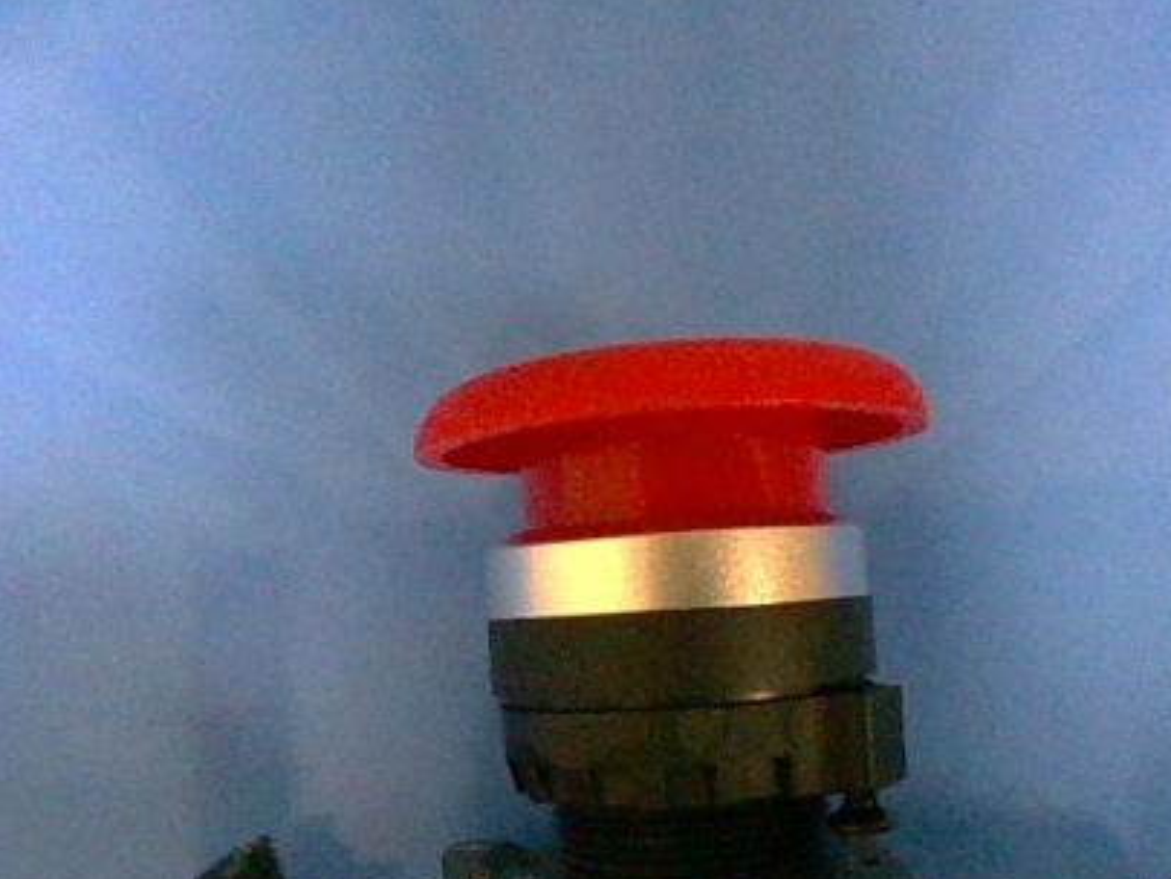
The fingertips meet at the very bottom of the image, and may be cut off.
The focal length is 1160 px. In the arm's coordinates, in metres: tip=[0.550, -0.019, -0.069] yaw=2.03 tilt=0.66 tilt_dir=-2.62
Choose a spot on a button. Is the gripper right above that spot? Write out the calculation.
Button: pixel (678, 785)
Spot straight below the gripper: (698, 855)
Offset right in the picture ≈ -0.003 m
Offset up in the picture ≈ 0.007 m
Picture right, in the arm's axes = (cos(yaw), sin(yaw)) = (cos(2.03), sin(2.03)) = (-0.443, 0.896)
Picture up, in the arm's axes = (-sin(yaw), cos(yaw)) = (-0.896, -0.443)
Move = offset right × picture right + offset up × picture up = -0.003 × (-0.443, 0.896) + 0.007 × (-0.896, -0.443) = (-0.005, -0.006) m
New position = tip + move = (0.550, -0.019) + (-0.005, -0.006) = (0.545, -0.025) m
Distance to move = √((-0.005)² + (-0.006)²) = 0.008 m
Lined up (within 0.02 m)? 0.008 < 0.02, so yes
